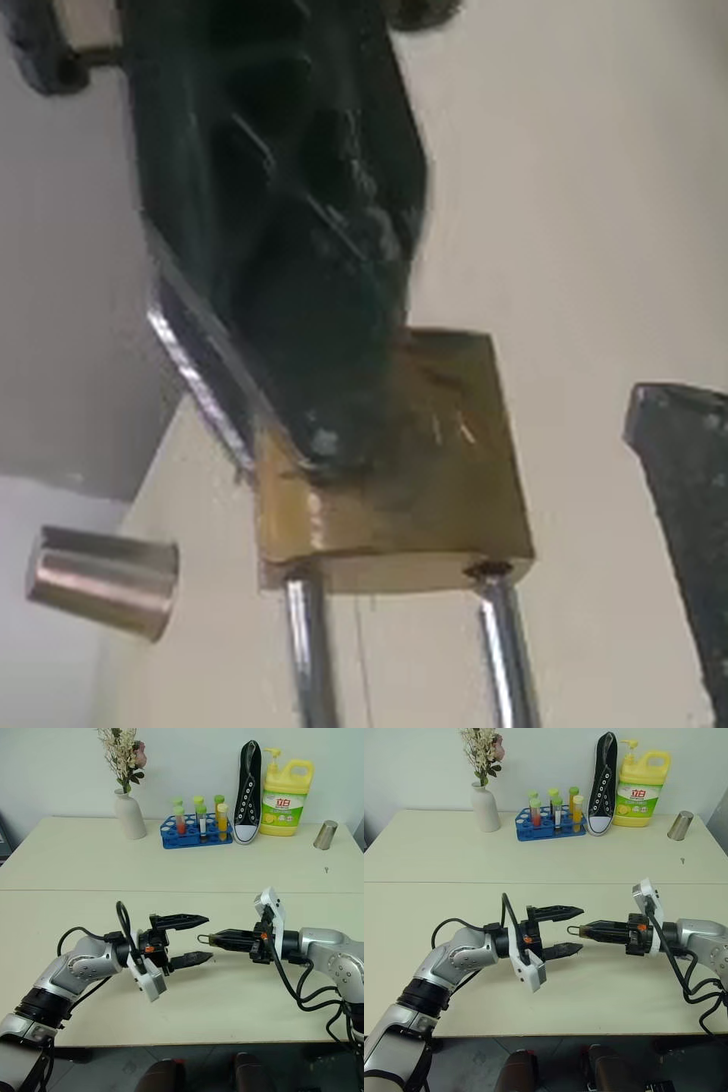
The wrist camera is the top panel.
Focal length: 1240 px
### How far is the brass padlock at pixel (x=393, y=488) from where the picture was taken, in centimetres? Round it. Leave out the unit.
11

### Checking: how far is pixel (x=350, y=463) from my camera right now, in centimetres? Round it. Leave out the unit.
11

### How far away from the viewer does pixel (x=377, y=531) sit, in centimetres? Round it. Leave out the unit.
11

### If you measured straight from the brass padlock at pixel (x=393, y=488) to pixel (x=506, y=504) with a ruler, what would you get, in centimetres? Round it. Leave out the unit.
1

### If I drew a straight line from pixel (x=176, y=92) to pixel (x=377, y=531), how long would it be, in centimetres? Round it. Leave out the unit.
5

